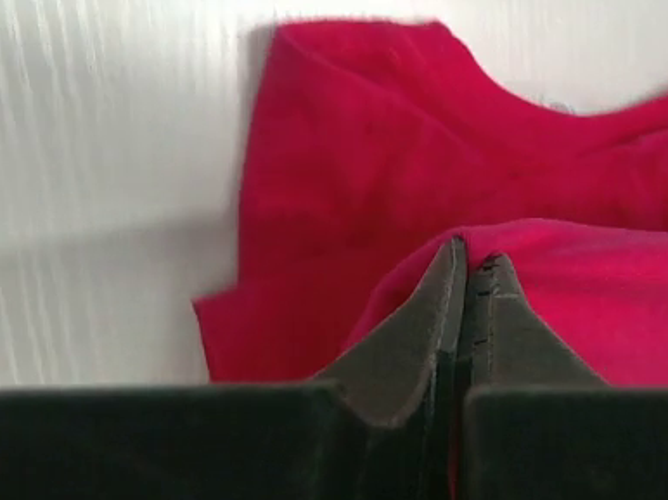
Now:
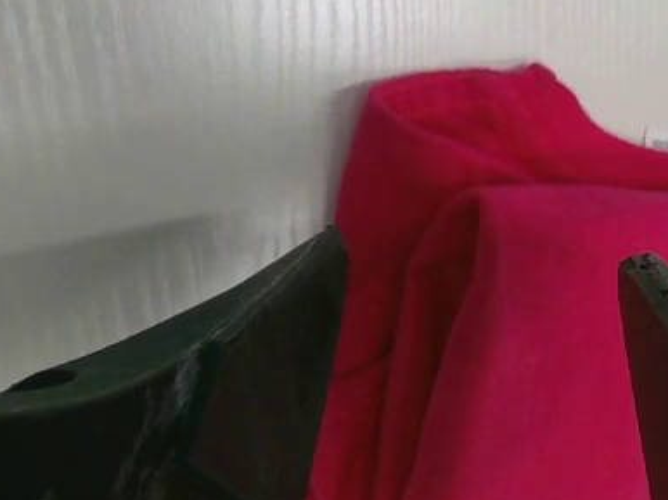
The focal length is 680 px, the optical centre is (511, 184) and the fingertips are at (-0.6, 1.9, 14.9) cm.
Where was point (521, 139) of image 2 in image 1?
[419, 81]
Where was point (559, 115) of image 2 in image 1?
[454, 65]
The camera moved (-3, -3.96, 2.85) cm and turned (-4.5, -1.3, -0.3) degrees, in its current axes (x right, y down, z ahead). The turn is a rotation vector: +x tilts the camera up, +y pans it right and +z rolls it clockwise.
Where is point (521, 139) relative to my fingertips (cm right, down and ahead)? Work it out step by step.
Same point in image 1: (419, 81)
Lens distortion: small
With the camera's turn undone = (419, 81) rotated by (4.5, 1.3, 0.3) degrees = (434, 26)
Disparity in y = 26 - 139 = -113 px
Pixels from centre = 26 - 184 = -158 px
Depth = (focal length * move down - pixels from centre * move ahead) / disparity = (680 * (-3.96) - (-158) * 2.85) / (-113) = (-2692.8 - (-450.3)) / (-113) = -2242.5 / (-113) = 19.8 cm
Right of the camera = (x - centre x) * depth / focal length = (521 - 511) * 19.8 / 680 = 0.3 cm
Down from the camera = (y - centre y) * depth / focal length = (139 - 184) * 19.8 / 680 = -1.3 cm
Offset = (right, down, depth) - fingertips = (0.3, -1.3, 19.8) - (-0.6, 1.9, 14.9) = (0.9, -3.2, 4.9) cm
Between the fingers? no
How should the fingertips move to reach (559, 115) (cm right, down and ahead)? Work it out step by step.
Same point in image 1: (454, 65)
Lens distortion: small
With the camera's turn undone = (454, 65) rotated by (4.5, 1.3, 0.3) degrees = (469, 9)
Disparity in y = 9 - 115 = -106 px
Pixels from centre = 9 - 184 = -175 px
Depth = (focal length * move down - pixels from centre * move ahead) / disparity = (680 * (-3.96) - (-175) * 2.85) / (-106) = (-2692.8 - (-498.75)) / (-106) = -2194.05 / (-106) = 20.7 cm
Right of the camera = (x - centre x) * depth / focal length = (559 - 511) * 20.7 / 680 = 1.5 cm
Down from the camera = (y - centre y) * depth / focal length = (115 - 184) * 20.7 / 680 = -2.1 cm
Offset = (right, down, depth) - fingertips = (1.5, -2.1, 20.7) - (-0.6, 1.9, 14.9) = (2.1, -4.0, 5.8) cm
Between the fingers? no
